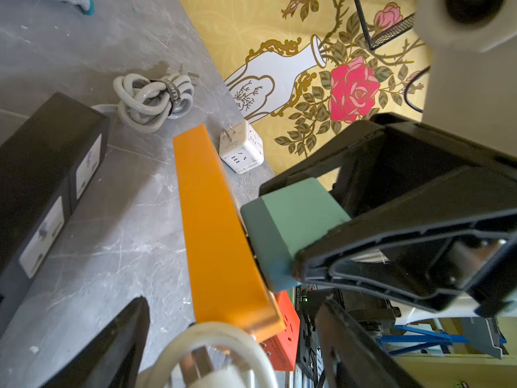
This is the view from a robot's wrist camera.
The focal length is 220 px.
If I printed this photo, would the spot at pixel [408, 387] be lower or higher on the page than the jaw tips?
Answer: lower
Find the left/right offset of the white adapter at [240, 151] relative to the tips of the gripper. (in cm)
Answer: right: 1.6 cm
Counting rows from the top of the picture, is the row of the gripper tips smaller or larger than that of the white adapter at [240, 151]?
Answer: larger
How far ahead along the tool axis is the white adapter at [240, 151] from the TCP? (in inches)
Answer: 10.7 in
